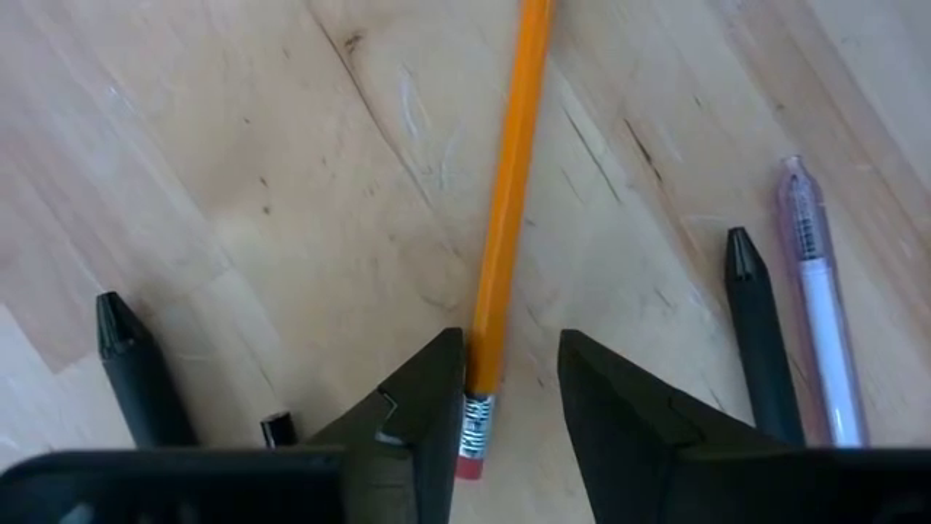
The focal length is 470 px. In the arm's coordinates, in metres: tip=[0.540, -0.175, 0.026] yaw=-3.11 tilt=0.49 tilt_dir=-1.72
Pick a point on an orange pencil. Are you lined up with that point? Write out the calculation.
Orange pencil: at (505, 235)
Where the gripper would land: (512, 348)
Offset right in the picture ≈ -0.002 m
Offset up in the picture ≈ 0.026 m
Picture right, in the arm's axes = (cos(yaw), sin(yaw)) = (cos(-3.11), sin(-3.11)) = (-1.000, -0.032)
Picture up, in the arm's axes = (-sin(yaw), cos(yaw)) = (0.032, -1.000)
Move = offset right × picture right + offset up × picture up = -0.002 × (-1.000, -0.032) + 0.026 × (0.032, -1.000) = (0.003, -0.026) m
Target = tip + move = (0.540, -0.175) + (0.003, -0.026) = (0.543, -0.201) m
Distance to move = √(0.003² + (-0.026)²) = 0.026 m
Lined up (within 0.02 m)? 0.026 ≥ 0.02, so no
